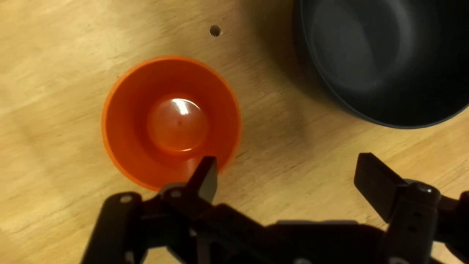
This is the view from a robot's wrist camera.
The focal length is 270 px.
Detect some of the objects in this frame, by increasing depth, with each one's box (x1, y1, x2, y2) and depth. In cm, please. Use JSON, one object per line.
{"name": "orange plastic cup", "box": [102, 56, 241, 191], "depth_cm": 22.7}
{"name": "black bowl", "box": [293, 0, 469, 128], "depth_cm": 26.2}

